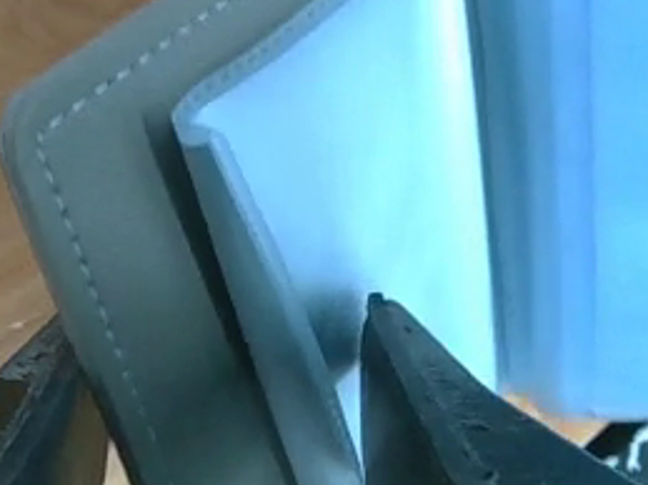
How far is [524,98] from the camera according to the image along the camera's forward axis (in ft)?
0.480

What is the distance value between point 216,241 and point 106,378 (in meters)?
0.019

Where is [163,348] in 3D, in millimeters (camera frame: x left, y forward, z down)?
(18, 120, 12)

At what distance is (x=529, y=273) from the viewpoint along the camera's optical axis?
16.3 centimetres

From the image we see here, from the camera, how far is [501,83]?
0.146 metres

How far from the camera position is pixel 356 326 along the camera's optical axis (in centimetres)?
13.9

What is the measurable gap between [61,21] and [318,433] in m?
0.110

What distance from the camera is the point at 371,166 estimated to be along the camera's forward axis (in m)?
0.135

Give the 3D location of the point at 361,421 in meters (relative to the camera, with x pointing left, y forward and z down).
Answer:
(-0.004, 0.138, 0.022)

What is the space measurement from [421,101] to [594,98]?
24 mm

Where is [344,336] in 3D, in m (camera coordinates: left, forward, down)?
(-0.002, 0.137, 0.012)

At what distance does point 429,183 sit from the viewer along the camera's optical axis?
146mm

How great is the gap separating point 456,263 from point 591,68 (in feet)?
0.110

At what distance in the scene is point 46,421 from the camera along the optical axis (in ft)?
0.317

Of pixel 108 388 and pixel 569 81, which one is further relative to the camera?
pixel 569 81

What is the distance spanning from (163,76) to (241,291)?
0.085ft

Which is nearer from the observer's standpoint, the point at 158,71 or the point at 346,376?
the point at 158,71

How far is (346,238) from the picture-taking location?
0.134 m

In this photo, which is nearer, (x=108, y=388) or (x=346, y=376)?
(x=108, y=388)

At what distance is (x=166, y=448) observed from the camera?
0.125 m

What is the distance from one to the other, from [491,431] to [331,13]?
5.1cm
